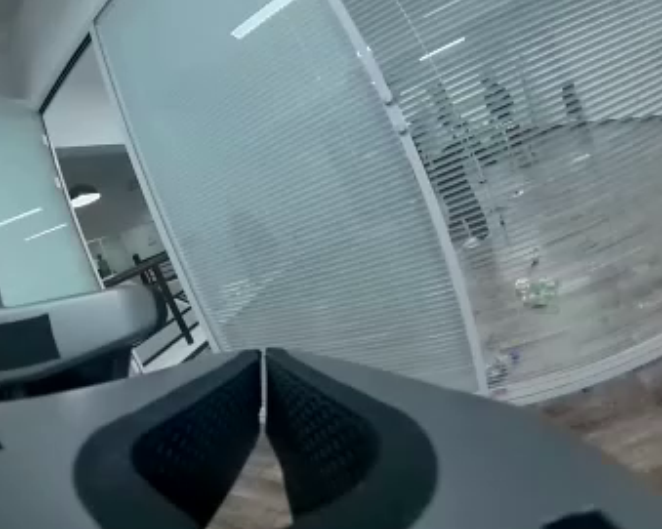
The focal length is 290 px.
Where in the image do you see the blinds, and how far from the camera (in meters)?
[414,108], 0.846 meters

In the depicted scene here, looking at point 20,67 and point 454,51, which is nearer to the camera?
point 454,51

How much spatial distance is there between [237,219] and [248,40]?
716mm

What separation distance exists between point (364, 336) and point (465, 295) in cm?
41.3

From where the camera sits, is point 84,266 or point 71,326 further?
point 84,266

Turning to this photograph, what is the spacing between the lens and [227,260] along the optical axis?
124.2 cm

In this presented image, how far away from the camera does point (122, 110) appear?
3.560 feet

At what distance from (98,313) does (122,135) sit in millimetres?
1534

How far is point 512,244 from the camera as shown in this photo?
926 mm

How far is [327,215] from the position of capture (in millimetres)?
1054

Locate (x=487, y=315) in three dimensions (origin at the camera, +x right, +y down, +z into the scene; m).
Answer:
(0.546, 0.185, 1.030)

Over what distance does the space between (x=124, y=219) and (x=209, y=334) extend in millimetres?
2814

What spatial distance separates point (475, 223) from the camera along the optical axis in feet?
3.058

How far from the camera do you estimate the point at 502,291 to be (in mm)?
988

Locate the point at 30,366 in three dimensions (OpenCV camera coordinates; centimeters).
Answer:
(-11.5, 4.8, 7.9)

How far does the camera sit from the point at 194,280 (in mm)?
1338

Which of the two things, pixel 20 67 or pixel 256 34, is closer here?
pixel 256 34

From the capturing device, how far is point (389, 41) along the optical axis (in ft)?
2.561
